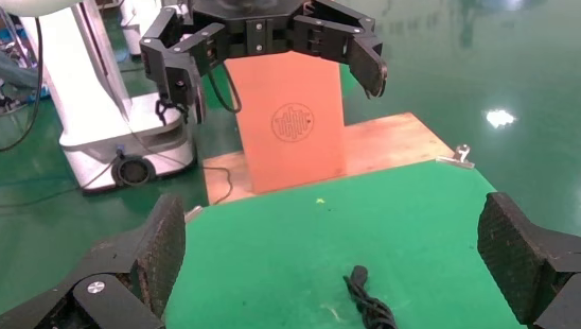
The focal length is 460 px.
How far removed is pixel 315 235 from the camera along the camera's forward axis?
69.3 centimetres

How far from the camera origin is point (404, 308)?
0.565 meters

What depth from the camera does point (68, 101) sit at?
5.673 ft

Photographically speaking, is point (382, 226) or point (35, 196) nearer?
point (382, 226)

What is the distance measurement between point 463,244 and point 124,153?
4.728 ft

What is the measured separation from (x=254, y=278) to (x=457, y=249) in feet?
0.947

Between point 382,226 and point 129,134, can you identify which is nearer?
point 382,226

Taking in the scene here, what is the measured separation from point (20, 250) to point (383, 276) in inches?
55.22

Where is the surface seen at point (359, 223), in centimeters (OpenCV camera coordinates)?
(10.7, 9.1, 70.9)

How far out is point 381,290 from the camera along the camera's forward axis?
23.29 inches

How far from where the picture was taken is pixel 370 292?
0.590 metres

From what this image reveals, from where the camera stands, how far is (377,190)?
784 mm

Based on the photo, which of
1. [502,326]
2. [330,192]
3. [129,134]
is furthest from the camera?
[129,134]

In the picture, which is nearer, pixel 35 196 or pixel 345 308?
pixel 345 308

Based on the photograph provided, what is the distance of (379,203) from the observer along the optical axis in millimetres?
752

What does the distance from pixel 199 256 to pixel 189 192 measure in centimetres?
110.7

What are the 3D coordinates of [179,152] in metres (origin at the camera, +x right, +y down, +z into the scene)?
(-0.432, -0.046, 1.827)

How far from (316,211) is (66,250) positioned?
44.69 inches

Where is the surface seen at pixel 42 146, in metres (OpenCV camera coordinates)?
(-1.139, -0.079, 2.161)

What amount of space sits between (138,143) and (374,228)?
1304 mm

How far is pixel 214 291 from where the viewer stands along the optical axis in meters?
0.612

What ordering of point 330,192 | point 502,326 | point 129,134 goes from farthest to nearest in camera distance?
point 129,134 > point 330,192 > point 502,326

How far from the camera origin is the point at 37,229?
164.6cm
